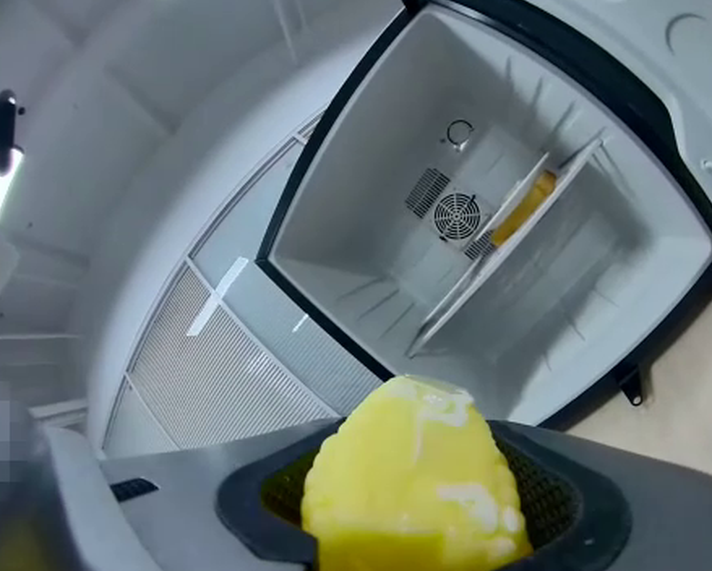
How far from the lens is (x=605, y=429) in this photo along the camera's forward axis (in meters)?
0.149

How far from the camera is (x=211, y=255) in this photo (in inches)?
62.51

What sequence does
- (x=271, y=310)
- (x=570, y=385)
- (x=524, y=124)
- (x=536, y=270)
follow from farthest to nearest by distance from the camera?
(x=271, y=310) > (x=536, y=270) > (x=524, y=124) > (x=570, y=385)

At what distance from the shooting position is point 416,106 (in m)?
0.302

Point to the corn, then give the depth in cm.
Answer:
(409, 500), 5.6 cm

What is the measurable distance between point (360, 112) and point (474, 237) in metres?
0.261

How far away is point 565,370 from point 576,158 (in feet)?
0.873

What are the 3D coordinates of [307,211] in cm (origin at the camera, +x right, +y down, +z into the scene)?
(-6.5, -9.6, 32.3)

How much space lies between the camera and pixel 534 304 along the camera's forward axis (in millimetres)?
351

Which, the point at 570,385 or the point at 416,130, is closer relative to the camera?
the point at 570,385

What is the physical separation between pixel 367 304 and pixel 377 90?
0.279 meters

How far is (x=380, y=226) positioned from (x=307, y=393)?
1.167 meters

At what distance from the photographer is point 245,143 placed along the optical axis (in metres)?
1.686

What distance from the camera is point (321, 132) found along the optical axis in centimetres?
26.3

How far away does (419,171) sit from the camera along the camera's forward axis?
15.93 inches

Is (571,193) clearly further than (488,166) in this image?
No

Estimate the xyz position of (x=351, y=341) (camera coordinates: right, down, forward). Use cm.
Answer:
(-0.7, 7.0, 30.7)

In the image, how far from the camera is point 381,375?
297mm
